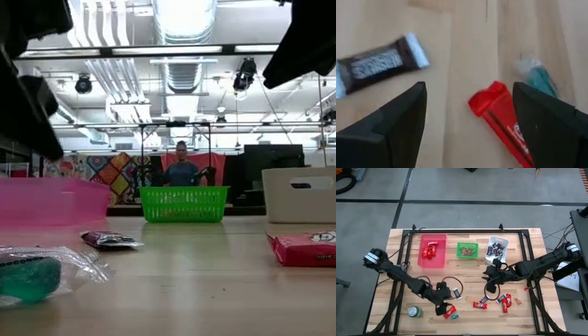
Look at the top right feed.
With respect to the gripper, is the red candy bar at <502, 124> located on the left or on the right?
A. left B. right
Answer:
B
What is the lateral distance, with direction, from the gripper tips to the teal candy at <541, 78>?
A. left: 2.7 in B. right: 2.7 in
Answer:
B
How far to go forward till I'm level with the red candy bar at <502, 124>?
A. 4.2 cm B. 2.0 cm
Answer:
A
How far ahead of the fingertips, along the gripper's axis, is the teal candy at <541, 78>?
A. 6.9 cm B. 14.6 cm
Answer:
A
